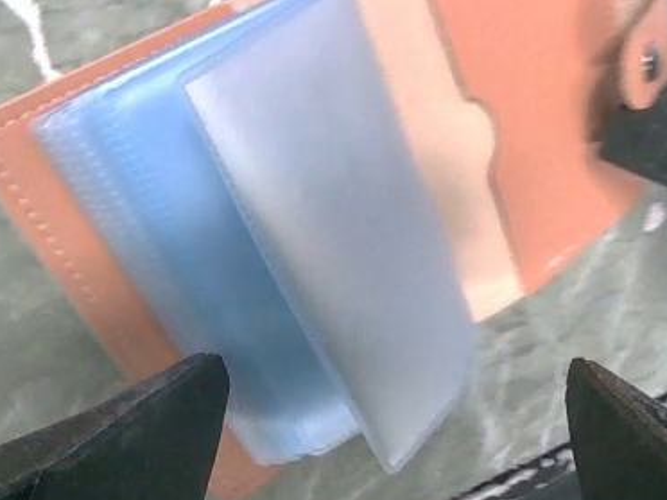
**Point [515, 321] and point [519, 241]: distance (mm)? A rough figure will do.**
27 mm

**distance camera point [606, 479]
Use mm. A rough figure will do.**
108 mm

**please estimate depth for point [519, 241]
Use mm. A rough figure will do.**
202 mm

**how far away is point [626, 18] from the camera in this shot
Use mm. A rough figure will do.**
200 mm

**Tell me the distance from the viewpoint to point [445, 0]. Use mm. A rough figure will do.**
174 mm

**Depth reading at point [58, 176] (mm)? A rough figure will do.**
149 mm

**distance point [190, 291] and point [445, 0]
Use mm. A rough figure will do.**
93 mm

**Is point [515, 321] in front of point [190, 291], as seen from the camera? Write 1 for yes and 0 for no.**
0

